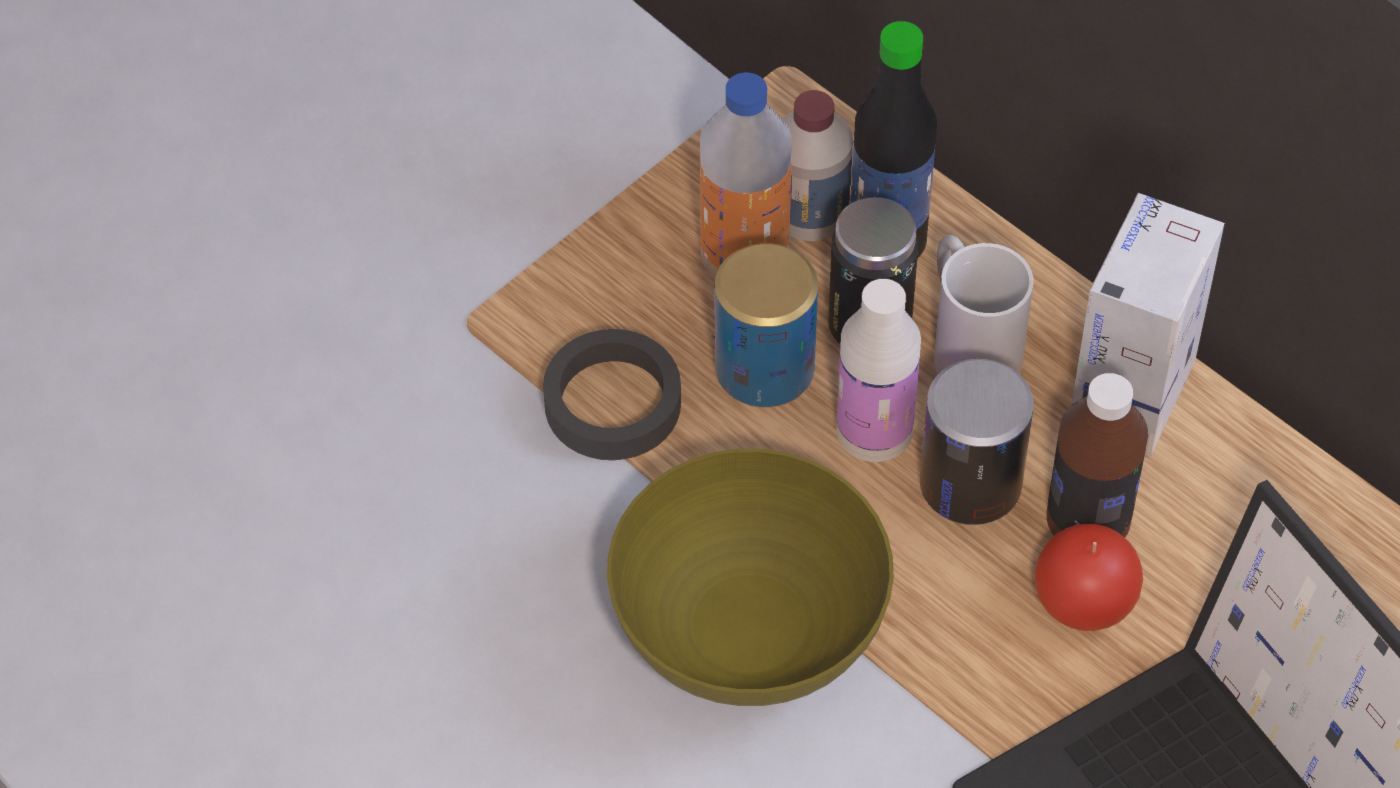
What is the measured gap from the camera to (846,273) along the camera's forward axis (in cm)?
226.9

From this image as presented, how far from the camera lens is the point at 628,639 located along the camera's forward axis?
7.007 feet

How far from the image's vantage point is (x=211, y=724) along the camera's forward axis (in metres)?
2.174

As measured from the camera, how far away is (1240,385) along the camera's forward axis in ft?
9.412

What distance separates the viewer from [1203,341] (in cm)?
287.3

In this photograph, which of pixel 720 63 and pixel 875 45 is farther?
pixel 720 63

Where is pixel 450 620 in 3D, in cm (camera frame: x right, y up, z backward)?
(-17.6, -16.0, -222.0)

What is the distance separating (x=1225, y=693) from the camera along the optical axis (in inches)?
85.22

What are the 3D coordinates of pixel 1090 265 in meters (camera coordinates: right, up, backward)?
(0.365, 0.120, -2.947)

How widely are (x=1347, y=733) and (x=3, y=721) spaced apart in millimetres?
912

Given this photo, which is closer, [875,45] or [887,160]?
[887,160]

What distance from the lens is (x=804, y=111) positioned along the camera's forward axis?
231.9cm

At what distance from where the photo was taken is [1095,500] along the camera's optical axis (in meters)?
2.190

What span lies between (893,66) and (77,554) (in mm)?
678

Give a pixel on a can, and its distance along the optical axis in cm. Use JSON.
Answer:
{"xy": [975, 441], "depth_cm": 217.1}

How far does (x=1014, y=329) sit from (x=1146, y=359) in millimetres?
108

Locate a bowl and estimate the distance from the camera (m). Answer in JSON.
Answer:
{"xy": [750, 576], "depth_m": 2.232}

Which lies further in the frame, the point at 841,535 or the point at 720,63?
the point at 720,63

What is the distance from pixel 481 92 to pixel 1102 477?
63.2 centimetres
